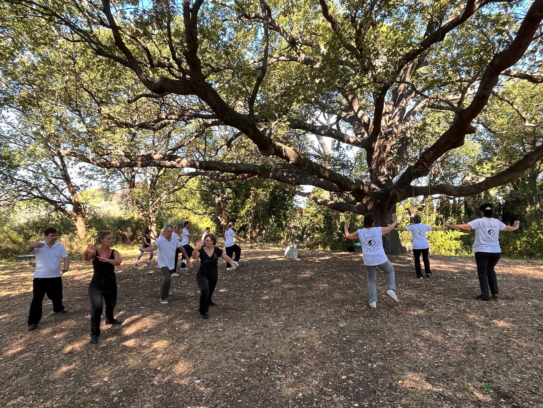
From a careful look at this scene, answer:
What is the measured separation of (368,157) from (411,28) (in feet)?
16.4

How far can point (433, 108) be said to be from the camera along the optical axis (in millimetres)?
10609

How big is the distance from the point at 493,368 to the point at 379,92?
6.62m

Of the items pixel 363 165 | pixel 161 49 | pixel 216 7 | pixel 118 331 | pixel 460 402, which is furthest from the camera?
pixel 363 165

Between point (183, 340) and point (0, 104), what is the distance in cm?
1006

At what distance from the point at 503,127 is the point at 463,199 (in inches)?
289

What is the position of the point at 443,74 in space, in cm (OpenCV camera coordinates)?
(435, -327, 735)

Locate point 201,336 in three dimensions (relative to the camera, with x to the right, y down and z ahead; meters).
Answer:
(-1.08, 2.05, 4.50)

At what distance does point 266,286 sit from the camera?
24.4 feet

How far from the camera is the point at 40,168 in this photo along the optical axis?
14383 millimetres

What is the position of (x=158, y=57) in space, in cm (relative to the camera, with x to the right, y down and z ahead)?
(-360, -467, 930)

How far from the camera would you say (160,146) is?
48.6 feet

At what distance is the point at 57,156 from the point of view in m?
13.3

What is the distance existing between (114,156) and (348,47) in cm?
726

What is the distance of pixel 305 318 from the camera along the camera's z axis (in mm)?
5039

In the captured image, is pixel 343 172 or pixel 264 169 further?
pixel 343 172

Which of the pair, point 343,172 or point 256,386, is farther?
point 343,172

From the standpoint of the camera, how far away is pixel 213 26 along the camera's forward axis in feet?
25.3

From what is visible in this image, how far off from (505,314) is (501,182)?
431 cm

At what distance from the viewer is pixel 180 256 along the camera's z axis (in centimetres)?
1139

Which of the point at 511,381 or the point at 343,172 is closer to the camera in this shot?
the point at 511,381

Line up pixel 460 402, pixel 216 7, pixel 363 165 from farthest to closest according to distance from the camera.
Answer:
pixel 363 165, pixel 216 7, pixel 460 402

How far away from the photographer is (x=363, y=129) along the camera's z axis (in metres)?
11.6
